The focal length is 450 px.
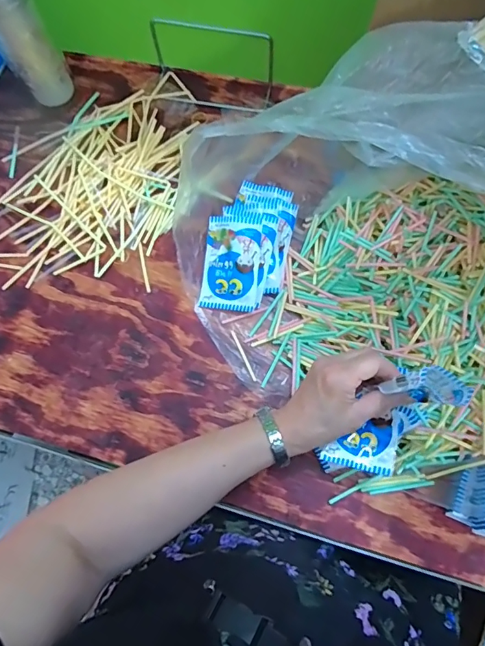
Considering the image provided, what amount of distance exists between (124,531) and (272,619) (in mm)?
127

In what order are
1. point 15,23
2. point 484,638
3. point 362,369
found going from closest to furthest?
point 362,369 → point 15,23 → point 484,638

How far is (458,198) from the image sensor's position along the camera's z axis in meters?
0.468

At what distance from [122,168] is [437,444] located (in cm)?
47.4

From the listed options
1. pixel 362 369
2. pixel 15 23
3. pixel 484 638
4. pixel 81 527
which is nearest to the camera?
pixel 81 527

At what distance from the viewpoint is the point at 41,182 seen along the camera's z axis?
563 millimetres

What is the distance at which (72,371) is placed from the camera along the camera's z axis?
1.684 ft

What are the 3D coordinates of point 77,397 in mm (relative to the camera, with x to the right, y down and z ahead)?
(-180, 82, 505)

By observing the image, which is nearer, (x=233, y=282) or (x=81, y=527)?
(x=81, y=527)

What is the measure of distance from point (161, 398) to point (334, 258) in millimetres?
245

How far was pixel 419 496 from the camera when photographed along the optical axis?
0.445 meters

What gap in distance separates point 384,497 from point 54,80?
61.7 centimetres

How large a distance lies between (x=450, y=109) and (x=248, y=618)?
380 mm

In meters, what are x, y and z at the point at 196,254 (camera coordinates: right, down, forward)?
(-0.052, -0.078, 0.525)

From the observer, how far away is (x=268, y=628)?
0.325 meters

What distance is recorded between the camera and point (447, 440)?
0.433m

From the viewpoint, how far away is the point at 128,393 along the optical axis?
499 mm

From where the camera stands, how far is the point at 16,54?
0.520 meters

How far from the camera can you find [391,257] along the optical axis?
0.468 meters

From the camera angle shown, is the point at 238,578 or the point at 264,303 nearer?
the point at 238,578

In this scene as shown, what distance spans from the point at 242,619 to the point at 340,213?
40.2 cm

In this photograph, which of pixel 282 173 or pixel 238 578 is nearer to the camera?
pixel 238 578

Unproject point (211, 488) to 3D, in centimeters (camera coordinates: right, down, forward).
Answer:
(-2.5, 13.9, 37.8)
